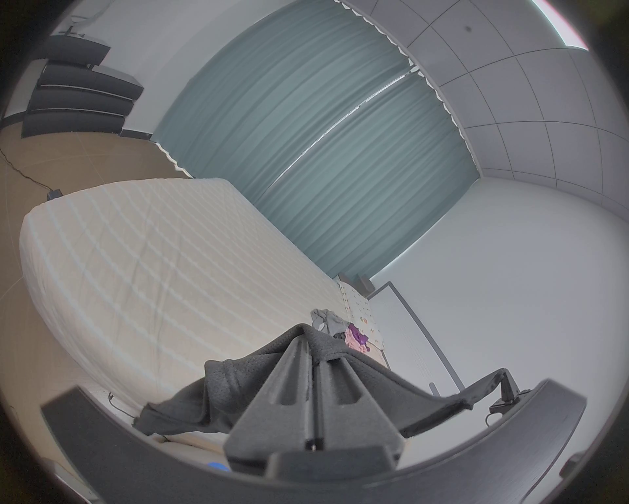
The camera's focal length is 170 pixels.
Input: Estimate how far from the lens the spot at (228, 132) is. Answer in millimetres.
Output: It's 1431 mm away.
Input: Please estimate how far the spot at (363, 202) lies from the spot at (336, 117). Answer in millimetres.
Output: About 956 mm apart.
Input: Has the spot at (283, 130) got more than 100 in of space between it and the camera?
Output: no
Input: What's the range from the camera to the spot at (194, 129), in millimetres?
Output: Somewhere near 1371 mm.
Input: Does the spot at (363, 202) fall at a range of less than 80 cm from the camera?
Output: no
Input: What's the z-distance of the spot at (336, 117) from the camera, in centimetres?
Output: Somewhere near 143.2 cm.
